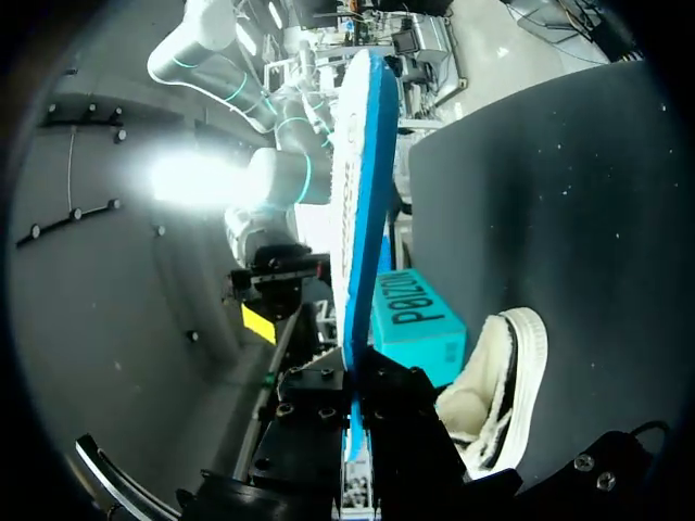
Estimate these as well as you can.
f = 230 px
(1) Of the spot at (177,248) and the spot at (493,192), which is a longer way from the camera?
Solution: spot at (177,248)
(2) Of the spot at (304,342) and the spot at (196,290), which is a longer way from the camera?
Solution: spot at (304,342)
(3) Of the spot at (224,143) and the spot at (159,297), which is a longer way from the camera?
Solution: spot at (224,143)
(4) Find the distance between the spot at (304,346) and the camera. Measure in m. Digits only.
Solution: 4.20
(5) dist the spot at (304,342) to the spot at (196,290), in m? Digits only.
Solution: 2.39
